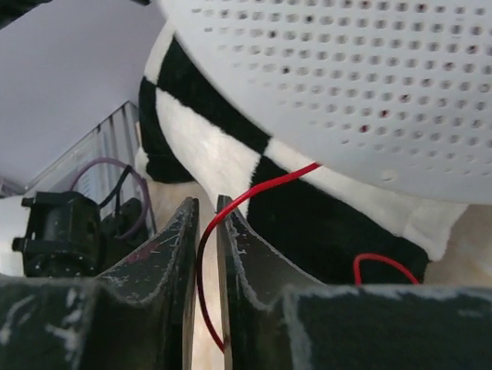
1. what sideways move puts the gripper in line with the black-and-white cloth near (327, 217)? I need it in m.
Right 0.065 metres.
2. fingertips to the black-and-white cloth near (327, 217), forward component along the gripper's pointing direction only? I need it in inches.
1.4 inches.
